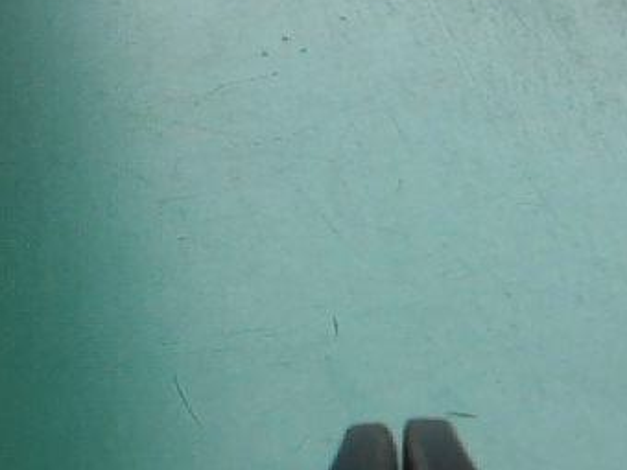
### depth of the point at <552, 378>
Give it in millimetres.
The camera is 296mm from the point at <552, 378>.

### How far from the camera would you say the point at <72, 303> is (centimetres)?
31cm, roughly.

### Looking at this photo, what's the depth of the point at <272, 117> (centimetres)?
Its depth is about 37cm.

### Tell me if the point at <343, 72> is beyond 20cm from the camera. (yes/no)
yes

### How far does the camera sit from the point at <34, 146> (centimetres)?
Depth: 35cm.

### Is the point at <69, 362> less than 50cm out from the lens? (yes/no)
yes

